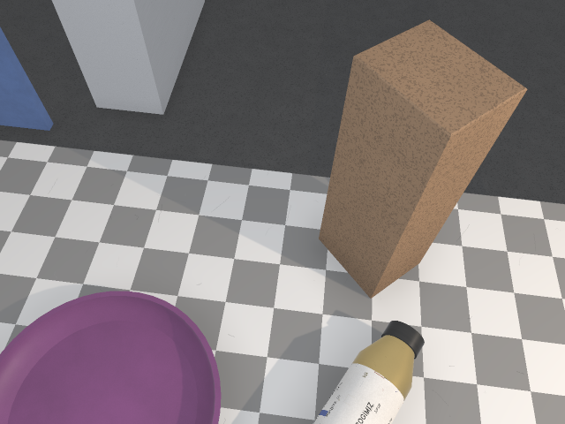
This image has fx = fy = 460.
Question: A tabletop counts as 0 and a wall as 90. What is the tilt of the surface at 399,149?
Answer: 90 degrees.

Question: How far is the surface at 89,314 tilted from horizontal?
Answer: 41 degrees.

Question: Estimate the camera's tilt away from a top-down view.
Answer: 33 degrees.

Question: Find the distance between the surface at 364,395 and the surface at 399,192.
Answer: 14.2 centimeters.

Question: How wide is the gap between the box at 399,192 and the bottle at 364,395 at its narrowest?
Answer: 3.0 centimeters.

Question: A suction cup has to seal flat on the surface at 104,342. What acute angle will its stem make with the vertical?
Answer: 0 degrees.

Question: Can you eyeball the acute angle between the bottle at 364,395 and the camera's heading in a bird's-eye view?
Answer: 34 degrees.

